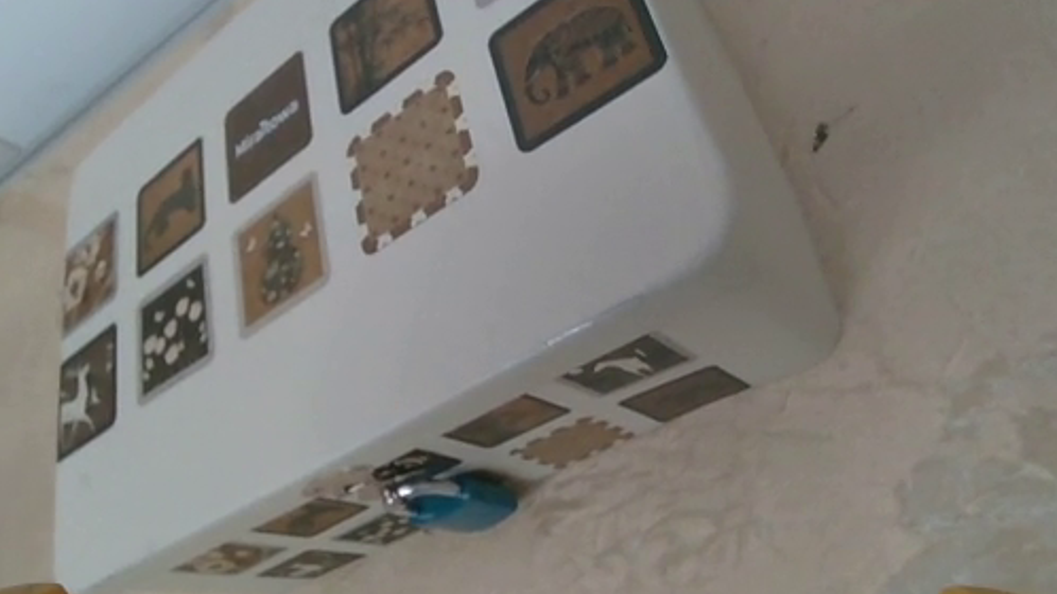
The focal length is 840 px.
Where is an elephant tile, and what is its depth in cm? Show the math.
Pixel: (588, 41)
Edge pixels: (504, 94), (645, 4)
Apparent size = sqrt((645 - 504)**2 + (94 - 4)**2) = 167 px
True size ~ 3.8 cm
Depth = focal length * true size / apparent size = 840 * 3.8 / 167 = 19.1 cm
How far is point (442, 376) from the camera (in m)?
0.191
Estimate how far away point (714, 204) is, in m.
0.162
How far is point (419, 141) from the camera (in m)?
0.216
